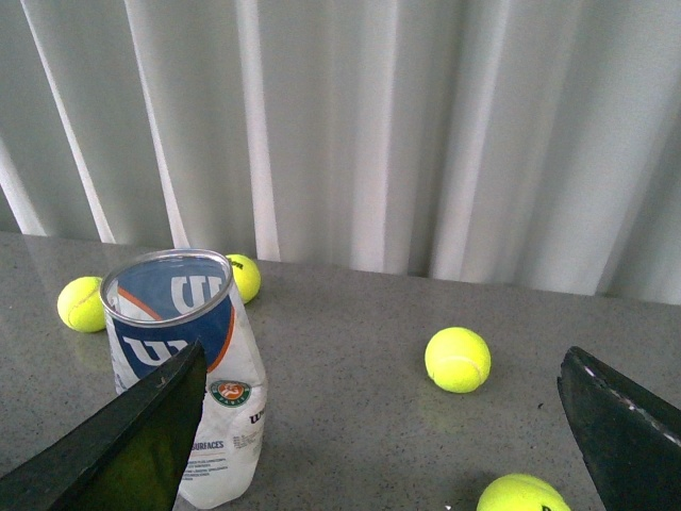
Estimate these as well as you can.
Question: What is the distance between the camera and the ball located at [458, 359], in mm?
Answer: The camera sees the ball located at [458, 359] at a depth of 424 millimeters.

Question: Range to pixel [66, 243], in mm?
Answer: Along the camera's viewing axis, pixel [66, 243] is 726 millimeters out.

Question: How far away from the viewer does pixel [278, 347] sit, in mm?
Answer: From the look of it, pixel [278, 347] is 512 millimeters from the camera.

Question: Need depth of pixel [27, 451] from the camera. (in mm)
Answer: Pixel [27, 451] has a depth from the camera of 387 millimeters.

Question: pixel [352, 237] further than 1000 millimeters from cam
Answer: no

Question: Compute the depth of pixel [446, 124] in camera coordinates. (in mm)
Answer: The z-distance from the camera to pixel [446, 124] is 556 millimeters.

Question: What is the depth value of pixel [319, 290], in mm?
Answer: The range from the camera to pixel [319, 290] is 623 millimeters.

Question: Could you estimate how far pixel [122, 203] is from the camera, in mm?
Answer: Looking through the camera, pixel [122, 203] is about 684 millimeters away.

